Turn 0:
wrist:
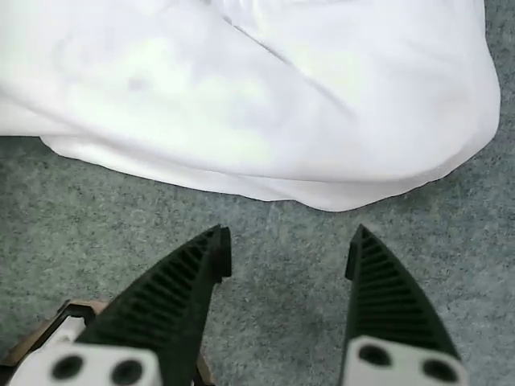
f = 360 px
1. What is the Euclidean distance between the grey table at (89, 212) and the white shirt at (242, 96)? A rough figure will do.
That's roughly 0.12 metres.
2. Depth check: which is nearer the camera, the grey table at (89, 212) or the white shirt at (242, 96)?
The white shirt, by the look of it.
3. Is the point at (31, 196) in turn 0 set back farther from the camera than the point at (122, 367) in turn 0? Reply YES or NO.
YES
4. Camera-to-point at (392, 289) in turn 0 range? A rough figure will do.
Its depth is about 0.10 metres.
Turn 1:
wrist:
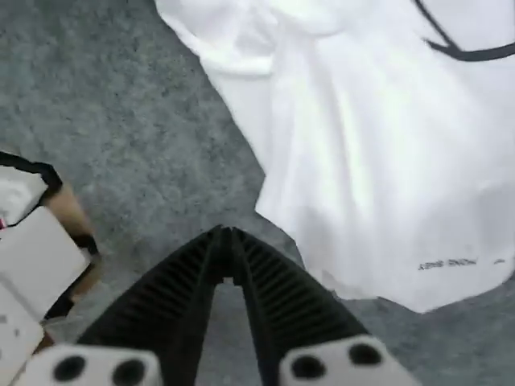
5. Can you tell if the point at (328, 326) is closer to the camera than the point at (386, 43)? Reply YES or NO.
YES
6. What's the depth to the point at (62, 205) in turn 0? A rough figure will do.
I'd say 0.22 metres.
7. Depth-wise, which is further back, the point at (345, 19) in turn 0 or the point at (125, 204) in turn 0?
It would be the point at (125, 204) in turn 0.
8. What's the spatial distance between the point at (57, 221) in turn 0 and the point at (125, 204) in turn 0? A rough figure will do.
That's roughly 0.04 metres.
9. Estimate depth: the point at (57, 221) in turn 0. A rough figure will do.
Roughly 0.22 metres.
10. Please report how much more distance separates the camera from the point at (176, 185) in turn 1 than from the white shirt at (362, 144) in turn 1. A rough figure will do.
Looks like 0.03 metres.
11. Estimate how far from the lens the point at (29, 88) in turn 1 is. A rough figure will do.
0.19 metres.
